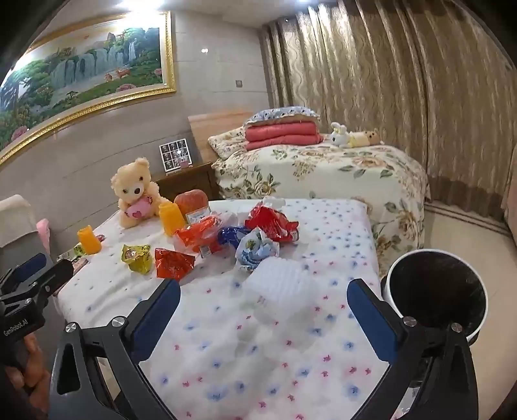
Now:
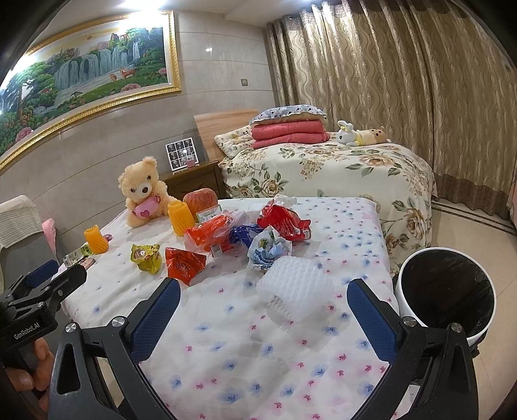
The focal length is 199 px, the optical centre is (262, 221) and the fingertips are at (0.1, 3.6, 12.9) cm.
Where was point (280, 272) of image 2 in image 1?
[265, 273]
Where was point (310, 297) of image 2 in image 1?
[295, 298]
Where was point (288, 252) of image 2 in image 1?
[275, 254]
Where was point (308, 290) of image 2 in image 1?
[292, 291]
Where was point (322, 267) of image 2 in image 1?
[309, 269]
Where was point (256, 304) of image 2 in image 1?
[242, 305]
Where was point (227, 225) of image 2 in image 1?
[215, 226]
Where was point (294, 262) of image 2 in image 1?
[280, 263]
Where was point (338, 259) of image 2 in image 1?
[325, 261]
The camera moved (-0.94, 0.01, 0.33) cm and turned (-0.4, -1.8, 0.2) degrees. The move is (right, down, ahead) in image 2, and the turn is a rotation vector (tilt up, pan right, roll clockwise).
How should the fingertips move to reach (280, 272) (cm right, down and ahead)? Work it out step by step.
Match in image 1: (265, 273)
Lens distortion: small
Without the rotation = (265, 273) rotated by (0.4, 1.8, -0.2) degrees = (271, 272)
Disparity in x = 271 − 280 = -9 px, too small to triangulate
Depth ≈ 21.5 cm
Right of the camera = (x − centre x) × depth ÷ focal length = (280 − 262) × 21.5 ÷ 199 = 1.9 cm
Down from the camera = (y − centre y) × depth ÷ focal length = (272 − 221) × 21.5 ÷ 199 = 5.5 cm
Offset = (right, down, depth) − fingertips = (1.9, 5.5, 21.5) − (0.1, 3.6, 12.9) = (1.8, 1.9, 8.6) cm
Between the fingers? no
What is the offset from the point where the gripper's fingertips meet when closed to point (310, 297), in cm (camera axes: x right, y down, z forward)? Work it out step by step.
Match in image 1: (295, 298)
Lens distortion: small
Without the rotation = (295, 298) rotated by (0.4, 1.8, -0.2) degrees = (302, 297)
Disparity in x = 302 − 310 = -8 px, too small to triangulate
Depth ≈ 18.4 cm
Right of the camera ≈ 4.7 cm
Down from the camera ≈ 7.6 cm
Offset = (right, down, depth) − fingertips = (4.7, 7.6, 18.4) − (0.1, 3.6, 12.9) = (4.6, 4.0, 5.5) cm
Between the fingers? no
